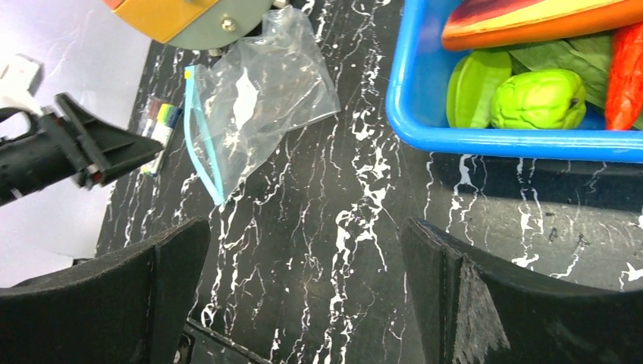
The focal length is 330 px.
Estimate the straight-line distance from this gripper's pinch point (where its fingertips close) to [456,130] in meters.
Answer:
0.15

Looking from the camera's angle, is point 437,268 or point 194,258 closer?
point 437,268

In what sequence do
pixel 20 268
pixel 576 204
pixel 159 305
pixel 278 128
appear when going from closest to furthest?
pixel 159 305, pixel 576 204, pixel 278 128, pixel 20 268

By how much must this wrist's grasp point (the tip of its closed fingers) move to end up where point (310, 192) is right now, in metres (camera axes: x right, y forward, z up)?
(-0.007, 0.297, 0.007)

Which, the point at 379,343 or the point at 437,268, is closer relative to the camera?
the point at 437,268

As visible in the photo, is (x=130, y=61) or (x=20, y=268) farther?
(x=130, y=61)

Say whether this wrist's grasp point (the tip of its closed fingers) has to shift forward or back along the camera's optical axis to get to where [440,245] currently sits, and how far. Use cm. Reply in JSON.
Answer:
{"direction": "back", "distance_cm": 4.6}

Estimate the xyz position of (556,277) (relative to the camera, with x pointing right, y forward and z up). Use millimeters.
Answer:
(212, 294, -83)

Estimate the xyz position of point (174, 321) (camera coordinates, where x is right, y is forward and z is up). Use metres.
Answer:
(-0.051, 0.113, -0.047)

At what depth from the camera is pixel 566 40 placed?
0.27m

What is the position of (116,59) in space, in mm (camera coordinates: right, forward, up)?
(-452, 715, 277)

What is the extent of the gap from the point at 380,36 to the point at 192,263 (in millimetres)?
403

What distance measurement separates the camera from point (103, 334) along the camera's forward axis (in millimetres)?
75

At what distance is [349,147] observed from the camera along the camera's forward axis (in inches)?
16.88

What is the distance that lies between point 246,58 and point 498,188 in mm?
420

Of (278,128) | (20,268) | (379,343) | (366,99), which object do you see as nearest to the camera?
(379,343)

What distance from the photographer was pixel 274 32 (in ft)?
1.71

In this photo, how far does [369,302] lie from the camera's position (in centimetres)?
37.7

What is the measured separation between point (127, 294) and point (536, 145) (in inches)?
9.31

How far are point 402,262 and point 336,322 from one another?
0.361ft

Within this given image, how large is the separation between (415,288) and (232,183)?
1.431ft

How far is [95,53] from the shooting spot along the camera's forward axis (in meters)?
0.68

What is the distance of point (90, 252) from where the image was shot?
2.342ft

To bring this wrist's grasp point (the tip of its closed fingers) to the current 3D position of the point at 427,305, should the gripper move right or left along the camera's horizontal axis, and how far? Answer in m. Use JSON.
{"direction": "right", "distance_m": 0.045}

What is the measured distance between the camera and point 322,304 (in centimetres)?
40.7

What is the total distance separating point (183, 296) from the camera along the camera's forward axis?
0.12m

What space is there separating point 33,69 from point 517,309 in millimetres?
497
